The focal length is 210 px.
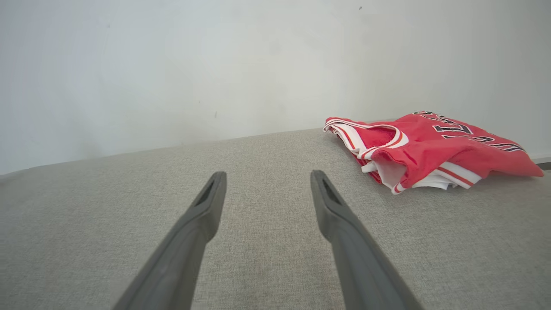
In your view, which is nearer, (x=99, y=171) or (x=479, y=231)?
(x=479, y=231)

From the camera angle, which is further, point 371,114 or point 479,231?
point 371,114

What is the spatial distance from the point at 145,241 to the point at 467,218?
31.3cm

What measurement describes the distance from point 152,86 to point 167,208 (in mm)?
437

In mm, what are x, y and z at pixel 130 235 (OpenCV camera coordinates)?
(-150, 67, 217)

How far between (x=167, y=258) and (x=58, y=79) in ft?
2.470

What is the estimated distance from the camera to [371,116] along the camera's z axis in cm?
58.4

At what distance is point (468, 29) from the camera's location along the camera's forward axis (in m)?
0.476

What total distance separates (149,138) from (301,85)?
45.6 cm

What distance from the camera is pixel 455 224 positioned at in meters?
0.189

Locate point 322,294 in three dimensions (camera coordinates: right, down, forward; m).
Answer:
(0.035, 0.091, 0.154)

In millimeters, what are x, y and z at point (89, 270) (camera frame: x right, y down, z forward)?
(-170, 92, 188)

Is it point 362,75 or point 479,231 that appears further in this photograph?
point 362,75

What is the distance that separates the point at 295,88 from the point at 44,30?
0.623 m

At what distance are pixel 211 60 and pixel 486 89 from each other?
733 millimetres

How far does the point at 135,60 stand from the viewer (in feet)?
1.664

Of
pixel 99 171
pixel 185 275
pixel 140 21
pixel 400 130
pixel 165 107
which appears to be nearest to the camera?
pixel 185 275

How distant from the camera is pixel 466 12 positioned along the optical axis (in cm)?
45.9

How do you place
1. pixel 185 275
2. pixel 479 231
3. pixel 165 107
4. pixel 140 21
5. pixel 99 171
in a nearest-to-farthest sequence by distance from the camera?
pixel 185 275 → pixel 479 231 → pixel 99 171 → pixel 140 21 → pixel 165 107

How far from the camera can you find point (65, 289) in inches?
6.90

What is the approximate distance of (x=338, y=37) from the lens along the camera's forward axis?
1.605 feet

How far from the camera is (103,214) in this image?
0.249 meters

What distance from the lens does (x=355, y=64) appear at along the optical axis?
518 millimetres
